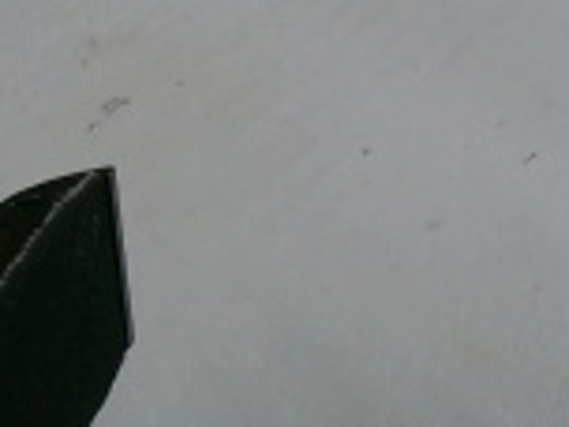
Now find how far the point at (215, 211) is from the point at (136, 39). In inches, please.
Around 3.3 in.

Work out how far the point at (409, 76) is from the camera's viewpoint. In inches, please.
Around 9.3 in.

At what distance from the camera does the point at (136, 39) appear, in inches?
Around 10.7 in.

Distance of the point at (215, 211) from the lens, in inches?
Around 8.6 in.

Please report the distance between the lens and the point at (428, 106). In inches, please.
Around 9.0 in.

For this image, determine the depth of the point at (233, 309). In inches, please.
Around 7.8 in.

